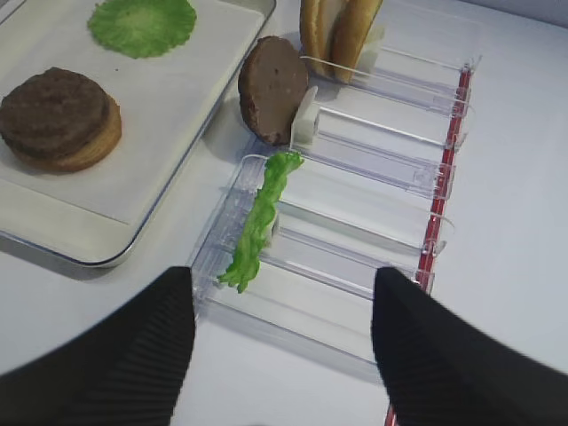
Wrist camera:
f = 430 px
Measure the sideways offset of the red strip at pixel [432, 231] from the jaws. 12.9 centimeters right
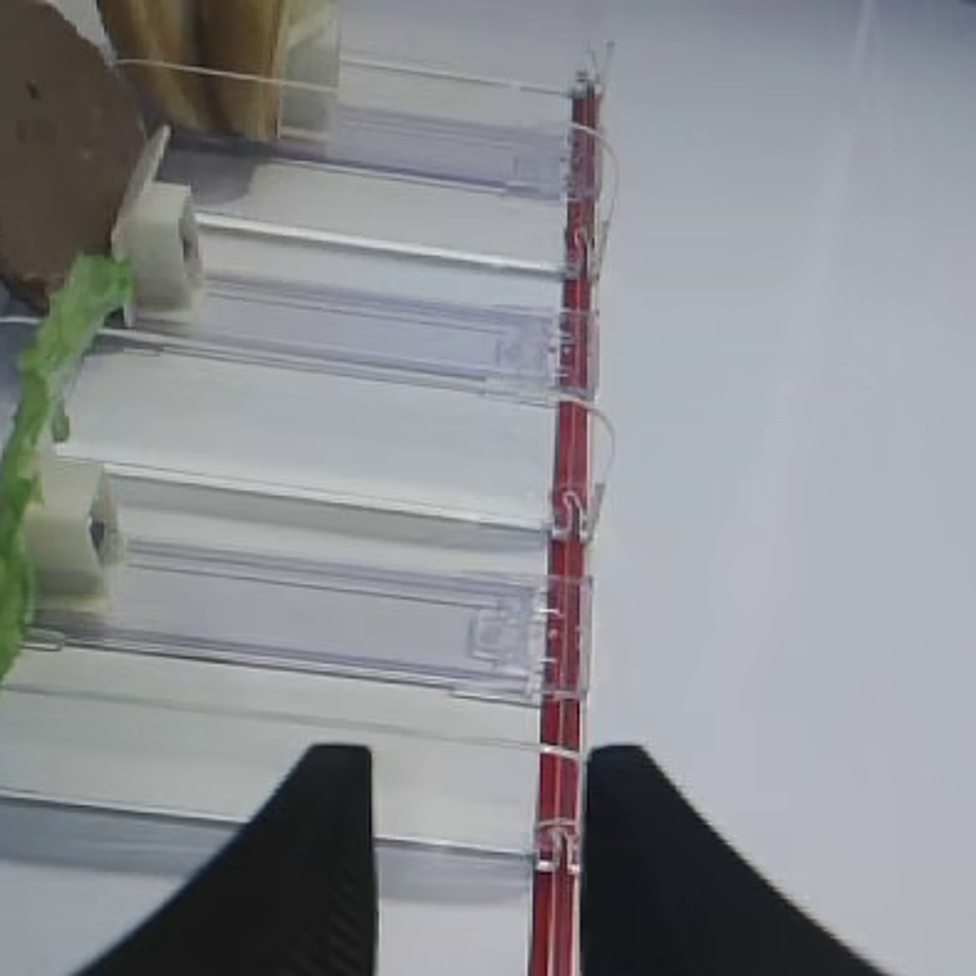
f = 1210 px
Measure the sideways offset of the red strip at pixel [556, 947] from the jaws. 1.8 centimeters right
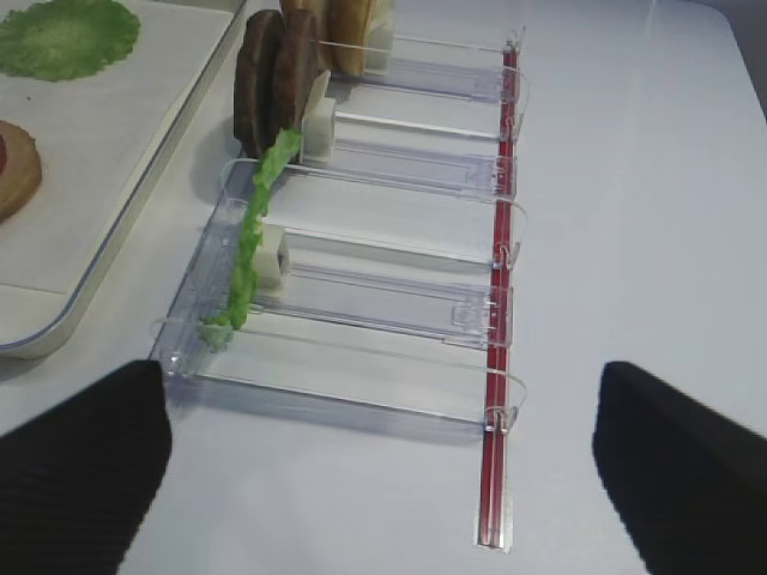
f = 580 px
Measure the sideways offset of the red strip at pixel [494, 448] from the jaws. 5.5 centimeters right
